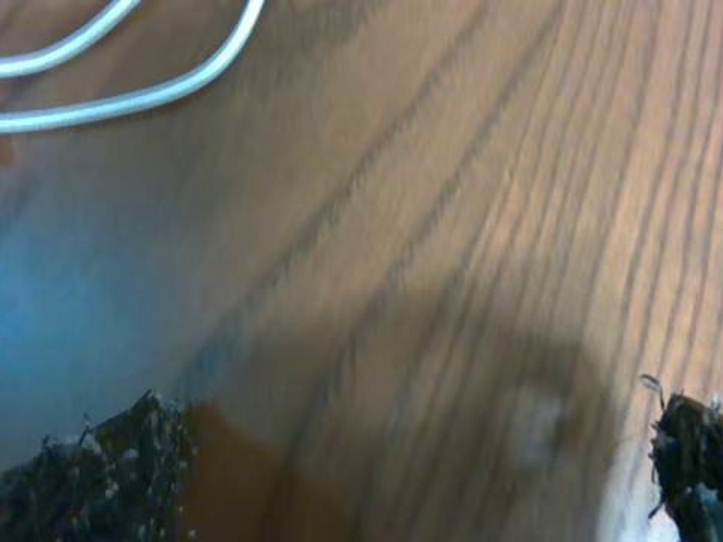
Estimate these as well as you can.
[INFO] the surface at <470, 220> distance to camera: 4.5 inches
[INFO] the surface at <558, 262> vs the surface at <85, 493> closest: the surface at <85, 493>
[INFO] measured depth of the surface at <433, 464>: 4.0 inches
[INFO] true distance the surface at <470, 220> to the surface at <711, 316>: 2.5 inches
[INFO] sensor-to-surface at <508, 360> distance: 4.2 inches
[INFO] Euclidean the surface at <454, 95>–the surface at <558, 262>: 2.0 inches
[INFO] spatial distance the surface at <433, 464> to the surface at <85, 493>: 2.5 inches
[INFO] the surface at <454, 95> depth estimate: 4.8 inches
